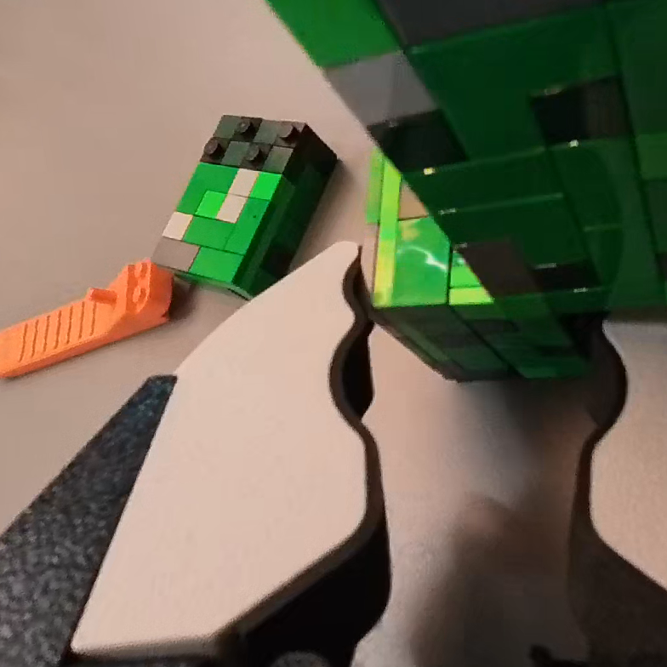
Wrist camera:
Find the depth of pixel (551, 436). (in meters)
0.141 m
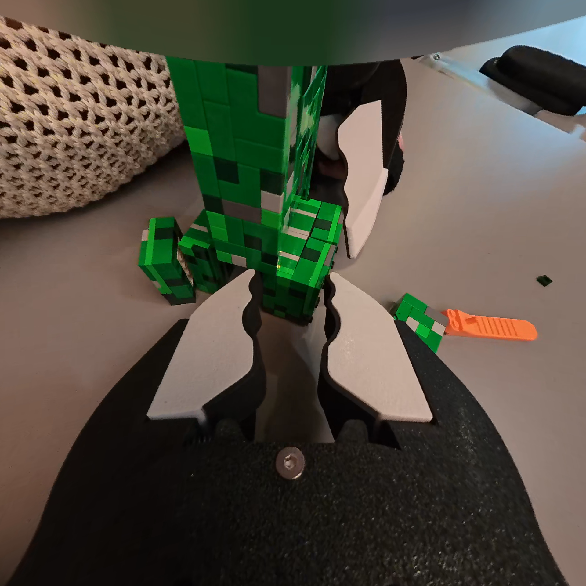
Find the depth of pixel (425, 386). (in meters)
0.069 m
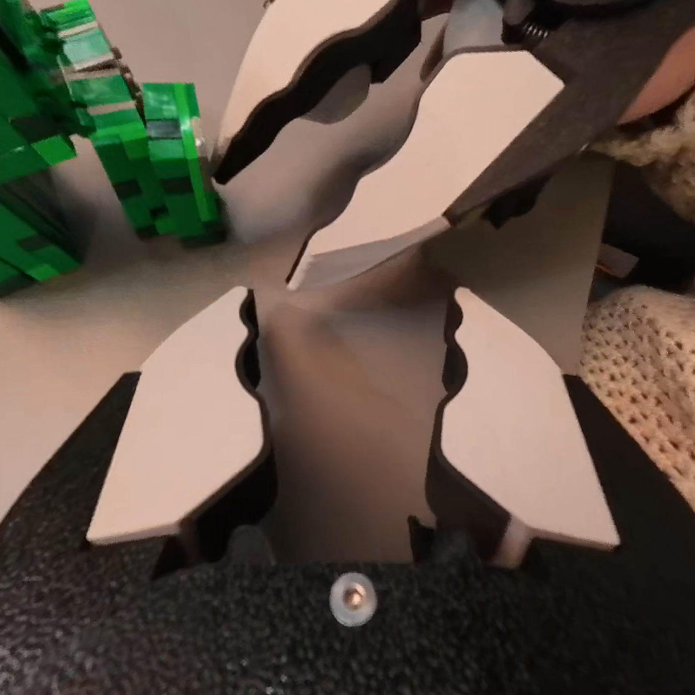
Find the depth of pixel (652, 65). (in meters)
0.085 m
